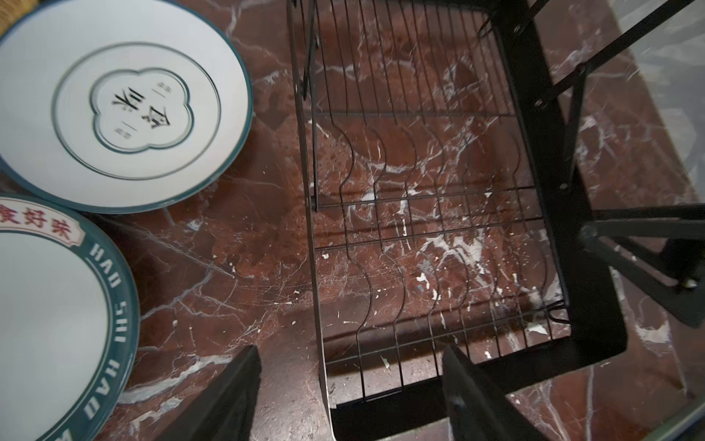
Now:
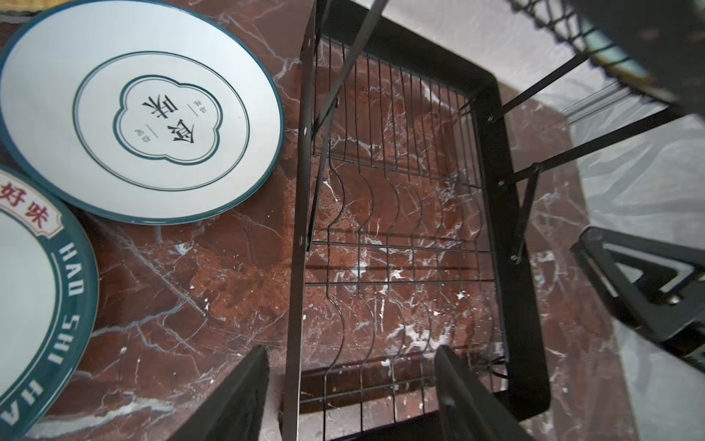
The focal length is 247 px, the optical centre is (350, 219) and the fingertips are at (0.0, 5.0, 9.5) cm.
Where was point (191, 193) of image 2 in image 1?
[183, 172]
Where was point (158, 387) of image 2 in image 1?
[214, 345]
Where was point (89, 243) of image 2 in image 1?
[112, 241]
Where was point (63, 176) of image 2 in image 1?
[68, 189]
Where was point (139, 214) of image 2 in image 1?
[142, 202]
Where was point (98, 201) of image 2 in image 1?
[104, 202]
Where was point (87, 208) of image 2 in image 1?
[96, 210]
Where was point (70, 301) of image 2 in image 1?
[114, 292]
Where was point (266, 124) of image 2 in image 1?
[231, 83]
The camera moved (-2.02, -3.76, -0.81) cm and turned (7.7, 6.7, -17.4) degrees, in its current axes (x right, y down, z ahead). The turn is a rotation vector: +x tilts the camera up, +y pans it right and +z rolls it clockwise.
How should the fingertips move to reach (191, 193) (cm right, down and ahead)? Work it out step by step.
Match in image 1: (183, 172)
Lens distortion: small
Without the rotation = (183, 172) rotated by (-7.7, -6.7, 17.4) degrees = (163, 148)
Disparity in y = 148 - 193 = -45 px
Pixels from centre = 148 - 219 = -71 px
Depth = (focal length · move down - pixels from centre · move ahead) / disparity = (247 · (-3.76) - (-71) · (-0.81)) / (-45) = (-928.72 - 57.51) / (-45) = -986.23 / (-45) = 21.9 cm
Right of the camera = (x - centre x) · depth / focal length = (191 - 350) · 21.9 / 247 = -14.1 cm
Down from the camera = (y - centre y) · depth / focal length = (193 - 219) · 21.9 / 247 = -2.3 cm
From the fingertips = (right, down, depth) - fingertips = (-14.1, -2.3, 21.9) - (0.0, 5.0, 9.5) = (-14.1, -7.3, 12.4) cm
Is that point where the fingertips would close? no
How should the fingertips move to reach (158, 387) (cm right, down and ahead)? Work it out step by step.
Match in image 1: (214, 345)
Lens distortion: small
Without the rotation = (214, 345) rotated by (-7.7, -6.7, 17.4) degrees = (118, 343)
Disparity in y = 343 - 387 = -44 px
Pixels from centre = 343 - 219 = 124 px
Depth = (focal length · move down - pixels from centre · move ahead) / disparity = (247 · (-3.76) - 124 · (-0.81)) / (-44) = (-928.72 - (-100.44)) / (-44) = -828.28 / (-44) = 18.8 cm
Right of the camera ≈ -14.7 cm
Down from the camera ≈ 12.0 cm
From the fingertips = (right, down, depth) - fingertips = (-14.7, 12.0, 18.8) - (0.0, 5.0, 9.5) = (-14.7, 7.0, 9.3) cm
Is that point where the fingertips would close? no
